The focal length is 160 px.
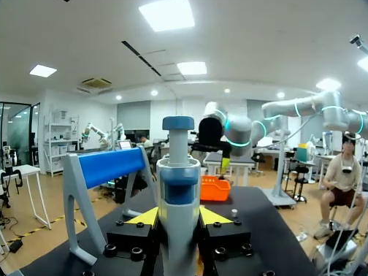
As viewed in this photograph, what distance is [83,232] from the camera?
350mm

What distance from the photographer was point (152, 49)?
242.0 centimetres

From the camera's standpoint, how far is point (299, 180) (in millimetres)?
2119

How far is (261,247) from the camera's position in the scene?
322 mm

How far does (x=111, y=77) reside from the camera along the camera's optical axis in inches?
138.95

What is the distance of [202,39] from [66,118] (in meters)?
4.408

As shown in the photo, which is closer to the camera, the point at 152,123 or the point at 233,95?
the point at 233,95

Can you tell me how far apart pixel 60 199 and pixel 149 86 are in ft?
12.013

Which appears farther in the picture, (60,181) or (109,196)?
(60,181)

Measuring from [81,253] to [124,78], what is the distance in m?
4.175

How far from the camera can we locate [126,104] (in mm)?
6258

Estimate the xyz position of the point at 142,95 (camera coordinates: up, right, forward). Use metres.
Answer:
(1.522, -1.457, 5.181)

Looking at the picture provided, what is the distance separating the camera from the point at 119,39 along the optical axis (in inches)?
77.08

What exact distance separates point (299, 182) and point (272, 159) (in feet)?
10.083

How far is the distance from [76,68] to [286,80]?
5100 millimetres

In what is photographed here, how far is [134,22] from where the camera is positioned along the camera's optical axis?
1.596 m

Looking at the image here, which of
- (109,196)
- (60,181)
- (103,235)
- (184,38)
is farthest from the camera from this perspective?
(60,181)

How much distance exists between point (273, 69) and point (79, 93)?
5.717 m

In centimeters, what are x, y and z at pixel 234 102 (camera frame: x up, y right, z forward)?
(133.1, 188.0, 544.6)

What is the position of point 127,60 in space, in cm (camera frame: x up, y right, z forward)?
(160.8, -110.8, 273.0)

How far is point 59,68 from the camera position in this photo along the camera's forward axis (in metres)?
2.297

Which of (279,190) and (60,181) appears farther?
(60,181)

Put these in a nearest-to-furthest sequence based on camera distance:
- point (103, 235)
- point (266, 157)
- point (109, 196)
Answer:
point (103, 235) < point (109, 196) < point (266, 157)
